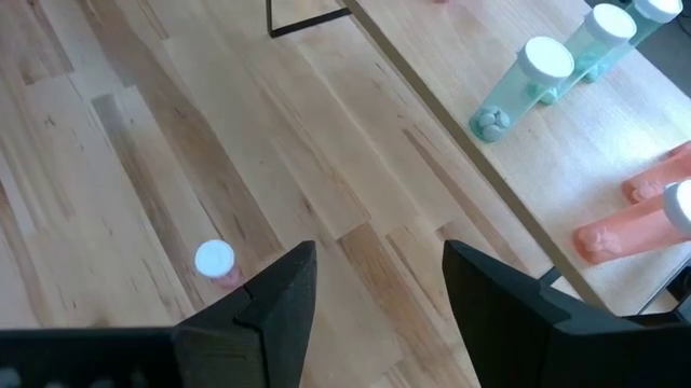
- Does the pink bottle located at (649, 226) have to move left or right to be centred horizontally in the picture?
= left
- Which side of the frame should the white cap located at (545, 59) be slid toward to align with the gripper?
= left
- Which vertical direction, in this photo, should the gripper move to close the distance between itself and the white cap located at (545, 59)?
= up
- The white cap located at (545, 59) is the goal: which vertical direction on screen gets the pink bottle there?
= up
